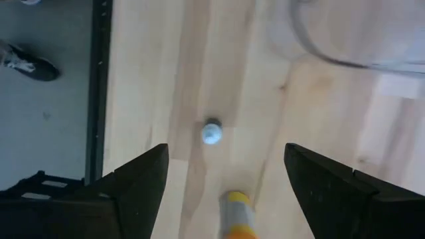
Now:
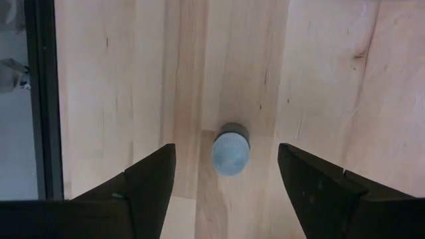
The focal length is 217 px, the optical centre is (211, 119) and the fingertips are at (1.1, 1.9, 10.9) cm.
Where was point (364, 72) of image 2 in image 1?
[284, 97]
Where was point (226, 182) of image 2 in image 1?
[206, 152]
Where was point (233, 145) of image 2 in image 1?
[213, 131]
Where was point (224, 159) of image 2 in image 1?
[207, 138]
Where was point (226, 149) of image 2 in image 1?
[209, 132]
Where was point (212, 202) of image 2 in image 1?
[198, 162]
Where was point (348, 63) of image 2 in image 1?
[276, 91]
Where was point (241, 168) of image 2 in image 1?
[216, 142]
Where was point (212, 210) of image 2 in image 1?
[197, 167]
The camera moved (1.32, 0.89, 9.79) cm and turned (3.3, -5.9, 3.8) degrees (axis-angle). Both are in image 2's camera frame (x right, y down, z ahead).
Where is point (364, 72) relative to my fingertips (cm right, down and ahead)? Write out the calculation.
Same point in image 1: (284, 97)
Lens distortion: small
Without the rotation = (284, 97) rotated by (-3.3, 5.9, -3.8) degrees = (308, 103)
Parallax in x = 308 - 364 = -56 px
Pixels from centre = 308 - 211 = 97 px
Depth = (focal length * move right - pixels from centre * move ahead) / parallax = (217 * 1.32 - 97 * 9.79) / (-56) = (286.44 - 949.63) / (-56) = -663.19 / (-56) = 11.8 cm
Right of the camera = (x - centre x) * depth / focal length = (364 - 211) * 11.8 / 217 = 8.3 cm
Down from the camera = (y - centre y) * depth / focal length = (72 - 119) * 11.8 / 217 = -2.6 cm
Offset = (right, down, depth) - fingertips = (8.3, -2.6, 11.8) - (1.1, 1.9, 10.9) = (7.2, -4.5, 0.9) cm
Would the fingertips close on that exact spot? no
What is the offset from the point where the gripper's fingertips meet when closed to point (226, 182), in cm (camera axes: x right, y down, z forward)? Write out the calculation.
Same point in image 1: (206, 152)
Lens distortion: small, but the parallax is too slight for a reliable depth
Depth ≈ 13.7 cm
Right of the camera = (x - centre x) * depth / focal length = (226 - 211) * 13.7 / 217 = 0.9 cm
Down from the camera = (y - centre y) * depth / focal length = (182 - 119) * 13.7 / 217 = 4.0 cm
Offset = (right, down, depth) - fingertips = (0.9, 4.0, 13.7) - (1.1, 1.9, 10.9) = (-0.2, 2.1, 2.8) cm
Would the fingertips close on that exact spot? no
